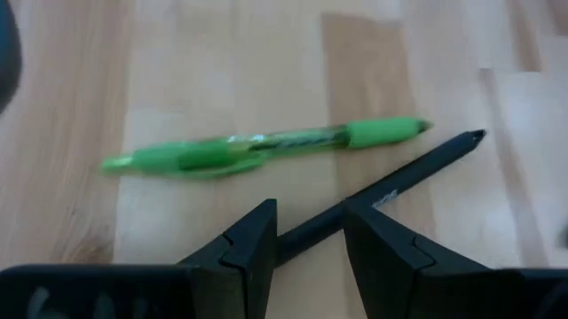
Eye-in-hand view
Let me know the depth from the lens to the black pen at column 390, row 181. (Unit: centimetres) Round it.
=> 13cm.
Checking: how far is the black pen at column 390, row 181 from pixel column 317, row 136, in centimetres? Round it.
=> 4cm.
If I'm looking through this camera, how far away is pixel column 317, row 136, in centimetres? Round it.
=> 13cm.
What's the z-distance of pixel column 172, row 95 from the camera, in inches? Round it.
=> 5in.
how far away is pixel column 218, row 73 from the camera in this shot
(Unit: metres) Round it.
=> 0.13m.
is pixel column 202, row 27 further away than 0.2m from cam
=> No.
